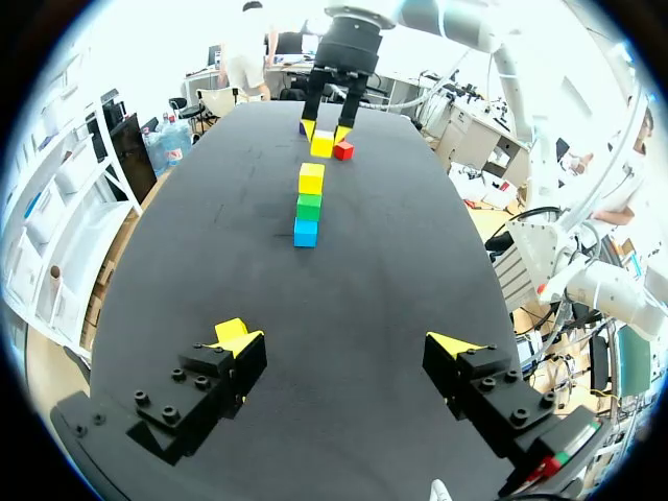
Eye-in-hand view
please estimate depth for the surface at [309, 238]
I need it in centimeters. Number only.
29.7
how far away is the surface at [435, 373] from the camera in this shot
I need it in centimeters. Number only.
8.4
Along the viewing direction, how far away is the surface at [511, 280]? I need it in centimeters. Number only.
55.0
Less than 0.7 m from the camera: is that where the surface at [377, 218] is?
Yes.
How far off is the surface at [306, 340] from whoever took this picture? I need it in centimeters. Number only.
23.8
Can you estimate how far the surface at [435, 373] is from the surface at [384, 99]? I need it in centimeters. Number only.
303.3
